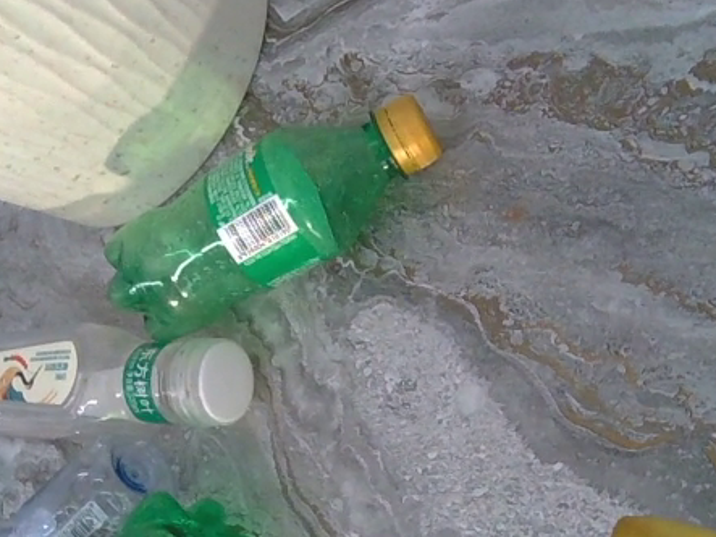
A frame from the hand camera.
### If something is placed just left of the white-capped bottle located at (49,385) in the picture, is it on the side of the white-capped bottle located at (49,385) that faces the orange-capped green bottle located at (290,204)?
no

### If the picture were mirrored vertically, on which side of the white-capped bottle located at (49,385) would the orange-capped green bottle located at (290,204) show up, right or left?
right

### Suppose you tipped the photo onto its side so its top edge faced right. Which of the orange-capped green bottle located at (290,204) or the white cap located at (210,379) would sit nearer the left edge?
the white cap

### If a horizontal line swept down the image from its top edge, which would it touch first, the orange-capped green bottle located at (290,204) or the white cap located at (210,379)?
the orange-capped green bottle

